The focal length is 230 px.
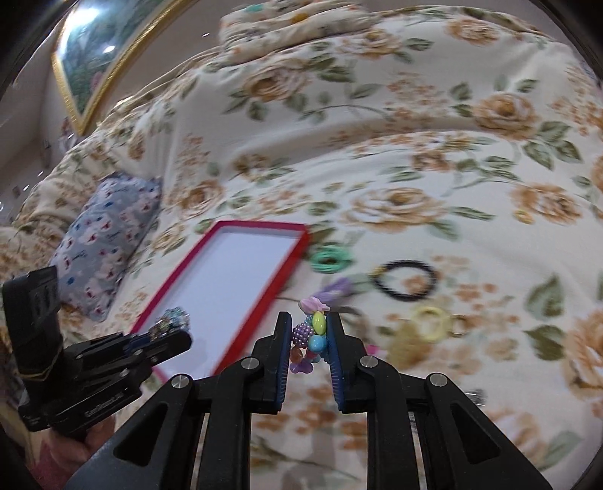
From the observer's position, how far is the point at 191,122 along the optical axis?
0.539 meters

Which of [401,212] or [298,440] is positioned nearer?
[298,440]

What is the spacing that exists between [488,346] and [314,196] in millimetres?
372

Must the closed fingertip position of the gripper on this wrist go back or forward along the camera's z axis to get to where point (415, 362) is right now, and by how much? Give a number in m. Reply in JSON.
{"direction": "forward", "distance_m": 0.043}

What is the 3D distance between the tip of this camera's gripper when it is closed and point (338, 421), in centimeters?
10.3

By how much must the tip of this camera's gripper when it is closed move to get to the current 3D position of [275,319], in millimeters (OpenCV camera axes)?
(-37, 36, 139)

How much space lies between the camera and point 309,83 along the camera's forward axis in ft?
1.456

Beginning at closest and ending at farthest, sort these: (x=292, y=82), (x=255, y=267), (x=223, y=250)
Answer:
(x=255, y=267)
(x=223, y=250)
(x=292, y=82)

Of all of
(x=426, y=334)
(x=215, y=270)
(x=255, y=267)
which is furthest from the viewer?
(x=215, y=270)

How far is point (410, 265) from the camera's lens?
249 millimetres

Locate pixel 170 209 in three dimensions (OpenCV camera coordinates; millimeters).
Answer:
(-456, -166, 671)

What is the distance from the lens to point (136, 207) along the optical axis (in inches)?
25.09

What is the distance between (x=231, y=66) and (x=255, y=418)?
0.774 metres

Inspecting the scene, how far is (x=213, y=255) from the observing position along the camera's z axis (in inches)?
16.20

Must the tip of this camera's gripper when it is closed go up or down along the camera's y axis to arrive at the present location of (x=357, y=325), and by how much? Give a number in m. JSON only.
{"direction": "down", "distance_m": 0.032}

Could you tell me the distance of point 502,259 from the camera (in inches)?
7.65

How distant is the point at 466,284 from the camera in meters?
0.200

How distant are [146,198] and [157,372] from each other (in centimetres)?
68.4

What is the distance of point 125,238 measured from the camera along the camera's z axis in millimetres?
596

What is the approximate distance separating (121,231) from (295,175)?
0.592m

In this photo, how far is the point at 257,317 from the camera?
0.263m

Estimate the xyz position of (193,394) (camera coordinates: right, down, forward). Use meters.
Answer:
(-0.037, 0.045, 0.060)

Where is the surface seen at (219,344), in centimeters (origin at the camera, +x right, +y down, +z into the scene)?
(-11.0, 11.0, 26.8)

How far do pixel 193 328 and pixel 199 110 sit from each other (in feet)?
1.926

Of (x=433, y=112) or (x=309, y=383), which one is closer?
(x=309, y=383)

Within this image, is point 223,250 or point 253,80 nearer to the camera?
point 223,250
